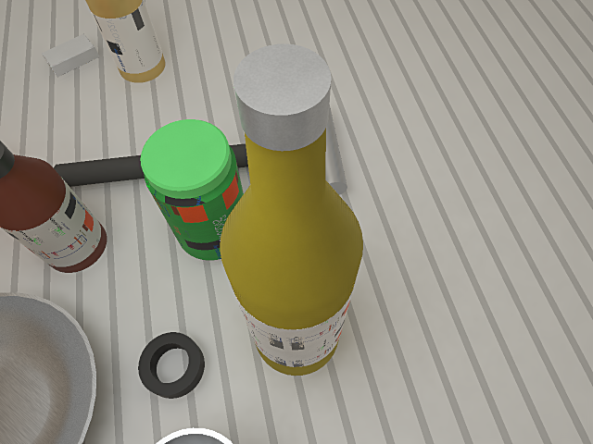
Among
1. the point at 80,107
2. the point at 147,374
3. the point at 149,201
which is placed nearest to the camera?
the point at 147,374

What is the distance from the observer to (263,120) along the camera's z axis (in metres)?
0.135

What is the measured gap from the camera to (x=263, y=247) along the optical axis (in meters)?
0.200

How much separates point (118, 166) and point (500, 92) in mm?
442

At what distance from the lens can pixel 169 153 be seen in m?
0.340

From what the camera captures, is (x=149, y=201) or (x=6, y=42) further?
(x=6, y=42)

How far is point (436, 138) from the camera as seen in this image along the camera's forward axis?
504 mm

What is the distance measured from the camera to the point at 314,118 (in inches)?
5.43

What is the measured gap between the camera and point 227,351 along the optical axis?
0.396 m

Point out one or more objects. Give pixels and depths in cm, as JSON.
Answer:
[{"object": "bottle", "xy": [289, 214], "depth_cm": 18.2}, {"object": "jar", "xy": [193, 182], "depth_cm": 32.7}]

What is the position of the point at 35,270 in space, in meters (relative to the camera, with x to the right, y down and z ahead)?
(-0.252, 0.047, 0.435)

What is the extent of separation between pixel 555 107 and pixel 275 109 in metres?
0.505

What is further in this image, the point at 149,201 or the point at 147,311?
the point at 149,201

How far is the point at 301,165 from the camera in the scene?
0.156 metres

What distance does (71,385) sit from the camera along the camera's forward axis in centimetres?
37.6

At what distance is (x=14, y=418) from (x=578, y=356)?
0.477 m

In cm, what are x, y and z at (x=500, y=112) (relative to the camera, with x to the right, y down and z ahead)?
(23.5, -12.6, 52.0)

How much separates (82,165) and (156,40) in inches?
6.98
